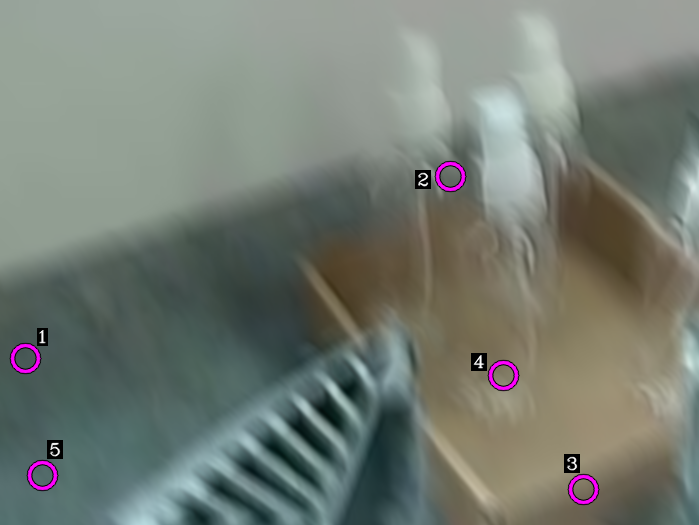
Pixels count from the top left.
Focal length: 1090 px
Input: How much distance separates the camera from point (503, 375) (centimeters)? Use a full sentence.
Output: From the viewpoint of this photo, point (503, 375) is 47.8 cm away.
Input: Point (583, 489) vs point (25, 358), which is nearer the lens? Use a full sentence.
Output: Depth-wise, of point (583, 489) and point (25, 358), the nearer is point (583, 489).
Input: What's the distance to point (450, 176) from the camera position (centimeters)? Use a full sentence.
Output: Measured from the camera, point (450, 176) is 44.7 cm away.
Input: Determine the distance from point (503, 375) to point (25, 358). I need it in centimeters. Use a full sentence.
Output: The Euclidean distance from point (503, 375) to point (25, 358) measures 21.1 cm.
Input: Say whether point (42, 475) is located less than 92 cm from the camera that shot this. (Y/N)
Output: Y
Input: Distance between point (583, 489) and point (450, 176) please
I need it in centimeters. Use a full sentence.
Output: Point (583, 489) and point (450, 176) sit about 13.5 cm from each other.
